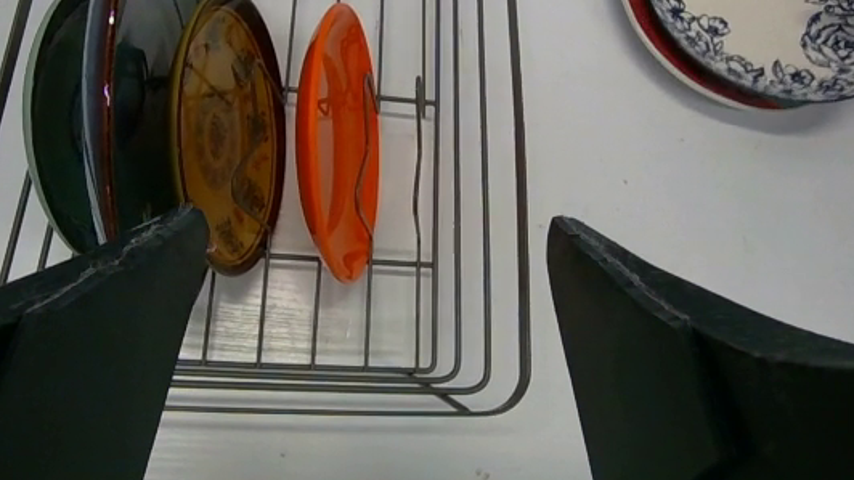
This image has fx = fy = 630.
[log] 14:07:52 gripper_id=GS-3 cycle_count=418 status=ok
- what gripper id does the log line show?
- it's GS-3
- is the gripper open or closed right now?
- the gripper is open, with a wide gap between its two fingers.
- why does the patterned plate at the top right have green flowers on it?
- the flowers on that plate are actually dark blue, not green.
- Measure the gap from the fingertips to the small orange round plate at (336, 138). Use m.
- About 0.159 m.
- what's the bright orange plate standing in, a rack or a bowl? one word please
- rack
